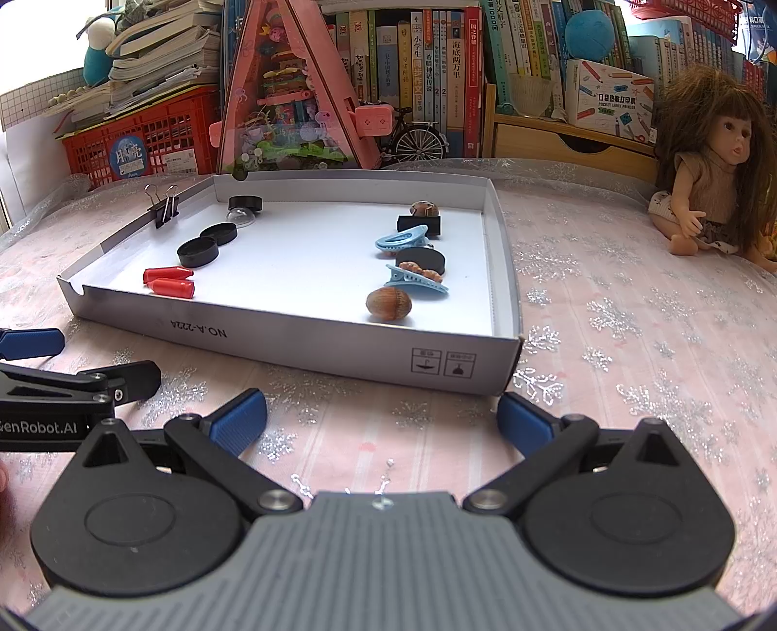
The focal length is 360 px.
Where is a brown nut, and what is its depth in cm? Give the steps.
Position in the image: (387, 303)
Endpoints: (366, 304), (411, 304)
Apparent size = 411 - 366 = 45 px
Physical size ≈ 2.4 cm
Distance from the camera = focal length × physical size / apparent size = 360 × 2.4 / 45 = 19.2 cm
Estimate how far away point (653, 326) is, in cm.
19.3
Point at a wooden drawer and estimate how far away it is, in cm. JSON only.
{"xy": [514, 141], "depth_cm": 39.1}
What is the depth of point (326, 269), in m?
0.24
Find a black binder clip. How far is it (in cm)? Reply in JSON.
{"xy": [165, 209], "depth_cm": 29.1}
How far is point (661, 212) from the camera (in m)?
0.32
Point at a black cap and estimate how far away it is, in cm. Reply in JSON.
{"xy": [200, 250], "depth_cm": 24.8}
